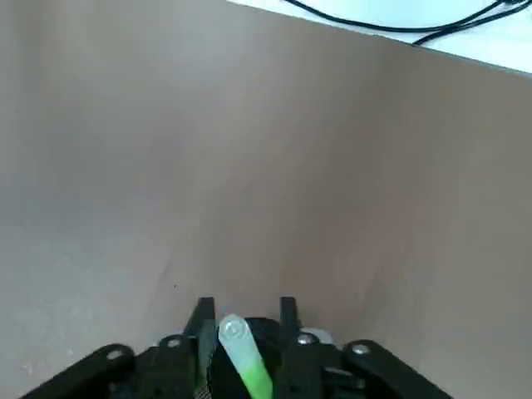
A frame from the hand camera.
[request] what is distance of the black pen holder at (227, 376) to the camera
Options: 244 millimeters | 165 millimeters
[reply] 244 millimeters
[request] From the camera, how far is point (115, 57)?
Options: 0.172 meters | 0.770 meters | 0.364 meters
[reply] 0.364 meters
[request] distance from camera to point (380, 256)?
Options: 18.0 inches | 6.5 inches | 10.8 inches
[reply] 10.8 inches
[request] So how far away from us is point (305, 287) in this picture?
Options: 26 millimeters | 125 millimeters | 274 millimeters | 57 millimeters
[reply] 274 millimeters
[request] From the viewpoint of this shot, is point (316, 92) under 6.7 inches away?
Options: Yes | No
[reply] No
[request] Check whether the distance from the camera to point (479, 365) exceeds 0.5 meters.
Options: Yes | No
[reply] No
